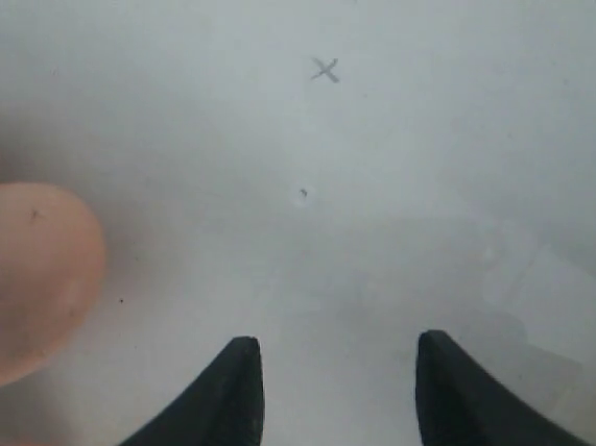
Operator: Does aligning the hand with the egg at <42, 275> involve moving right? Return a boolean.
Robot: False
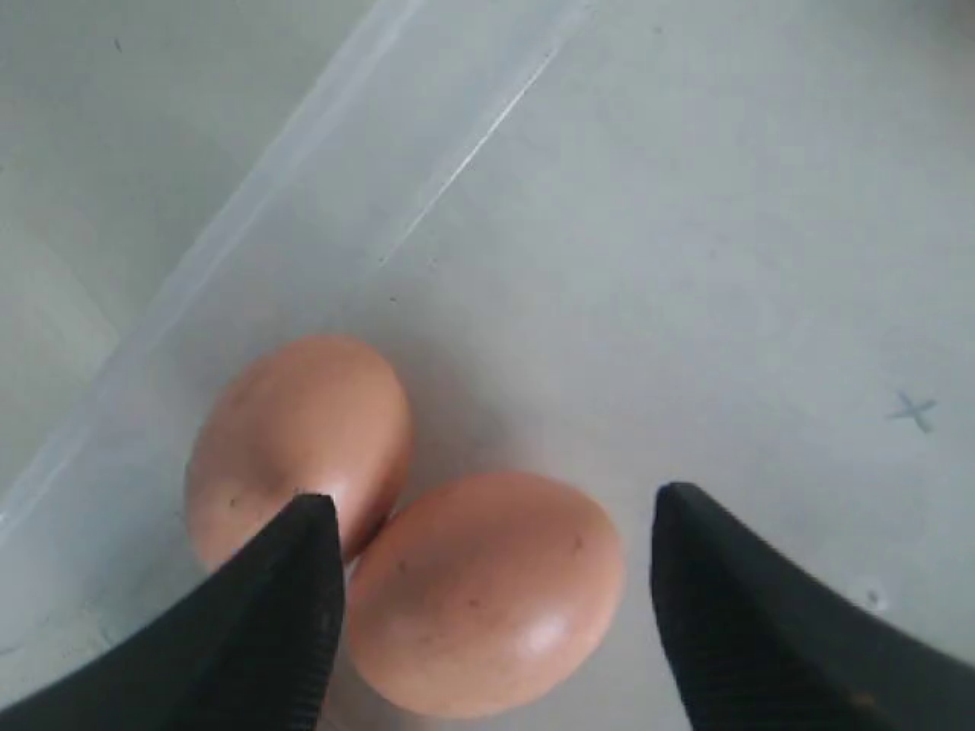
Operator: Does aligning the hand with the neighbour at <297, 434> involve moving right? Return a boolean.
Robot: False
